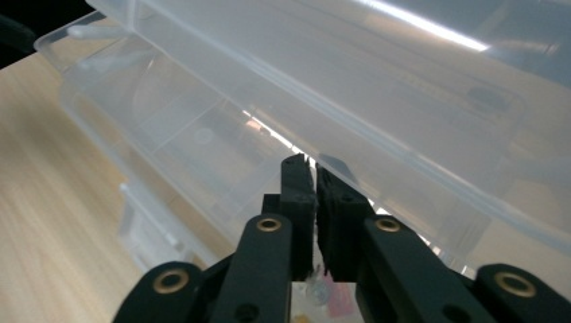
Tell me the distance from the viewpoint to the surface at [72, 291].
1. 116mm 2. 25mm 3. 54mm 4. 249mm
4.
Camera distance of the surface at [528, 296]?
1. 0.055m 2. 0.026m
1.
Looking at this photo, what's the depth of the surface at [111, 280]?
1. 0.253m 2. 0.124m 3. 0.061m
1.
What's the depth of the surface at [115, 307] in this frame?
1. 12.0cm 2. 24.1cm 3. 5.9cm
2.
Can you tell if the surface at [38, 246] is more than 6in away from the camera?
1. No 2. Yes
2.
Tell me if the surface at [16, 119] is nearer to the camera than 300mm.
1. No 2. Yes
1.
